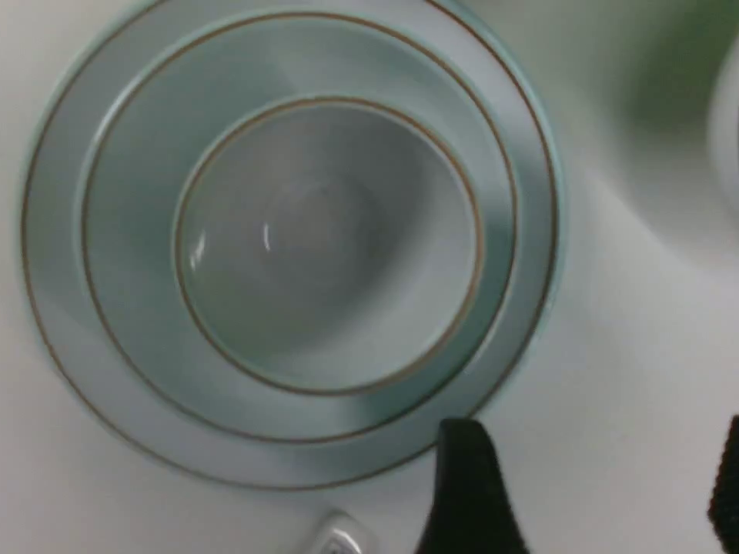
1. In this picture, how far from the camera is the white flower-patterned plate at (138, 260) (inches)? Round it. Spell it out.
Can't see any white flower-patterned plate.
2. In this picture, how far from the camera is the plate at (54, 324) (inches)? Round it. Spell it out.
Ten inches.
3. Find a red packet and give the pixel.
Not visible.
